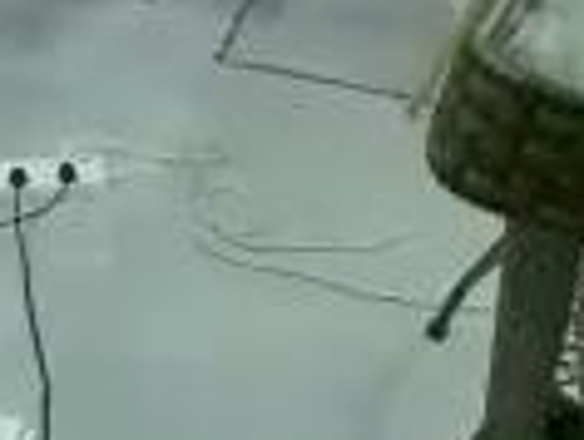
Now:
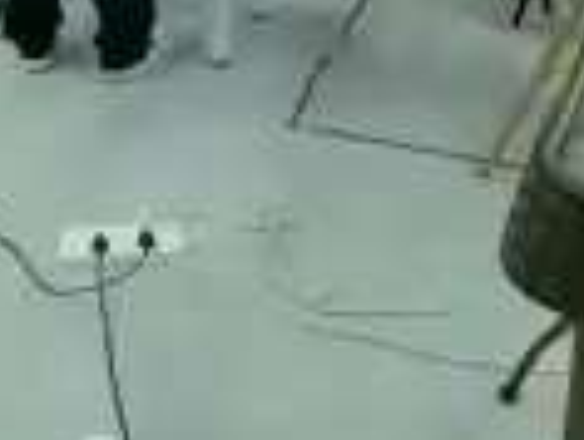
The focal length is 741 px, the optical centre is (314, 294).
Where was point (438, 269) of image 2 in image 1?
[366, 205]
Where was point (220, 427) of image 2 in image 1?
[142, 363]
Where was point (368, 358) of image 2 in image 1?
[295, 293]
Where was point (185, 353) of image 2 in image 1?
[107, 289]
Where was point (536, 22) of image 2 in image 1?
out of view
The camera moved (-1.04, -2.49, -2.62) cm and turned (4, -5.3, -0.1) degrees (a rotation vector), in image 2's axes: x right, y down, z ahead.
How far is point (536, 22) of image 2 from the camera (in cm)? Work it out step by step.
In image 1: out of view, so can't triangulate
Depth by eye ~ 276.1 cm
